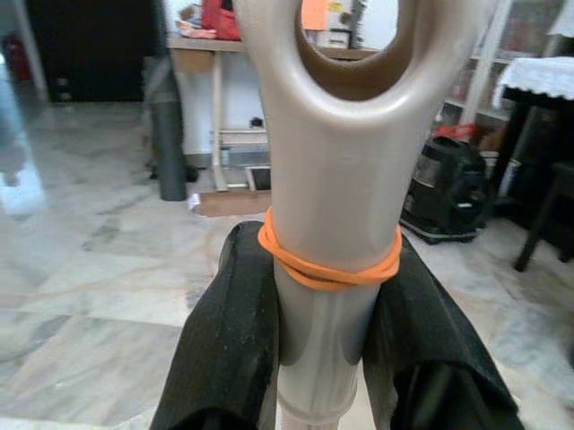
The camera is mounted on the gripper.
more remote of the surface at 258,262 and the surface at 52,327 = The surface at 52,327.
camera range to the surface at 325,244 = 5.8 centimetres.
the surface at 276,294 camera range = 7.1 centimetres.
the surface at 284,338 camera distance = 7.8 centimetres.
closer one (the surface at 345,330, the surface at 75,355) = The surface at 345,330.
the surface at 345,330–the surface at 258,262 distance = 2.2 centimetres.
